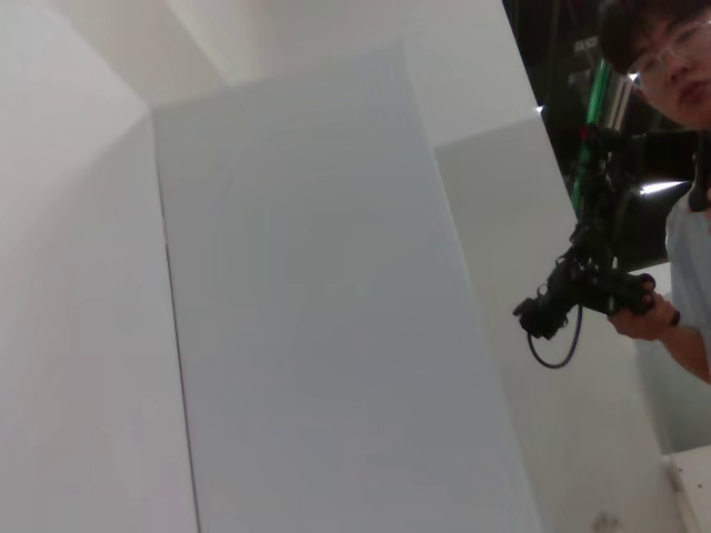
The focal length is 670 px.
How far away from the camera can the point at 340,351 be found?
86.5 cm

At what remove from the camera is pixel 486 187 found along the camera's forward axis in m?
2.07

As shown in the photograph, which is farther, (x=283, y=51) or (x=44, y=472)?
(x=283, y=51)

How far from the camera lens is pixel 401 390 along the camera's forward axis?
2.740 ft

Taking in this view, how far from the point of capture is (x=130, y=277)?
2.741 feet

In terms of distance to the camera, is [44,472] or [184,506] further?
[184,506]

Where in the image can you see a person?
[678, 222]

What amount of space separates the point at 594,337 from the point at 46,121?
1581 mm

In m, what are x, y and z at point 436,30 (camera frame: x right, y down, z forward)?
(0.289, -0.793, 2.251)

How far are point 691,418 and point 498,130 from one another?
4.179 ft

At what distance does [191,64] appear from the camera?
144.1 centimetres

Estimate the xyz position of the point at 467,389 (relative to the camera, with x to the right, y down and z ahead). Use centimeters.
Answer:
(14.4, 14.5, 82.2)

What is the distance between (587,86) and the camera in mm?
5974

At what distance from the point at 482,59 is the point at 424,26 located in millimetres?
235

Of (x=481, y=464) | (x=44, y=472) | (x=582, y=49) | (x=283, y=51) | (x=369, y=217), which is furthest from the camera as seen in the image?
(x=582, y=49)

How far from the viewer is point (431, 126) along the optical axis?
2160mm

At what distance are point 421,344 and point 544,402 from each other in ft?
3.80

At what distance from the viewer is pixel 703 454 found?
1.76 metres
